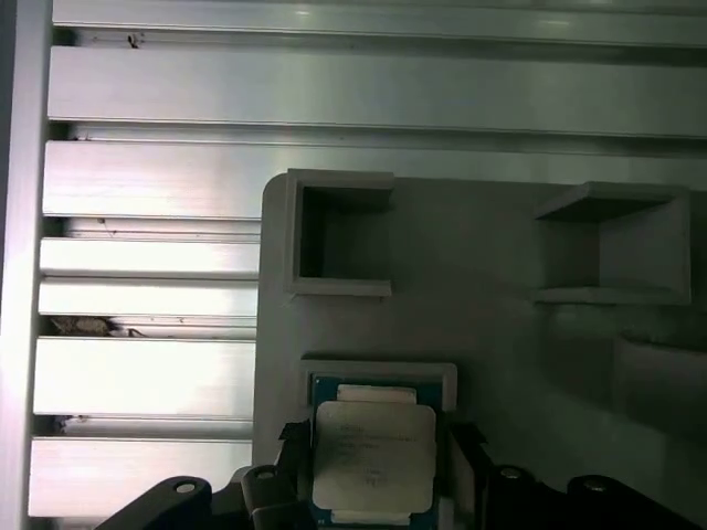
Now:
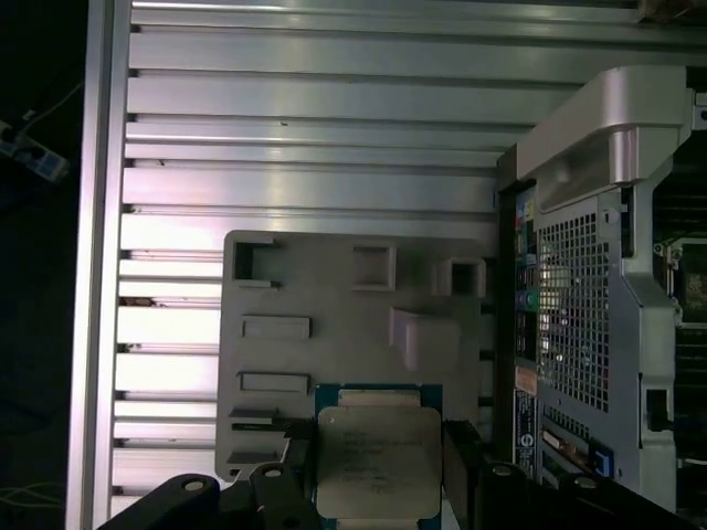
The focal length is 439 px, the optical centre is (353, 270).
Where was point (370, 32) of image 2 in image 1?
out of view
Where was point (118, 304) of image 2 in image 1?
[41, 331]
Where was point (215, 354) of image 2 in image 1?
[245, 437]
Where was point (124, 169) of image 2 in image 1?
[53, 51]
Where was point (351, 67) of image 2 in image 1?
out of view
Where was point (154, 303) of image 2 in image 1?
[115, 327]
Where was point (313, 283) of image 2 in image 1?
[452, 286]
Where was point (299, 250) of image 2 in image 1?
[422, 216]
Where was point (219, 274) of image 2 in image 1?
[252, 268]
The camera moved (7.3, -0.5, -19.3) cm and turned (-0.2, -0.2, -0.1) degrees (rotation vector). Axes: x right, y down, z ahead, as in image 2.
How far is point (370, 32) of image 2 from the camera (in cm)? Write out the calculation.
In image 1: out of view, so can't triangulate
Estimated depth ~ 38.2 cm
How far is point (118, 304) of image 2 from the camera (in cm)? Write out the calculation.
In image 1: (41, 331)
Lens distortion: small
Without the rotation = (41, 331) rotated by (0.2, 0.2, 0.1) degrees = (43, 329)
Shift in x = 43 - 118 = -75 px
Pixels from centre = 43 - 353 = -310 px
Depth = (focal length * move right - pixels from centre * move ahead) / shift = (439 * 7.3 - (-310) * (-19.3)) / (-75) = (3204.7 - 5983) / (-75) = -2778.3 / (-75) = 37.0 cm
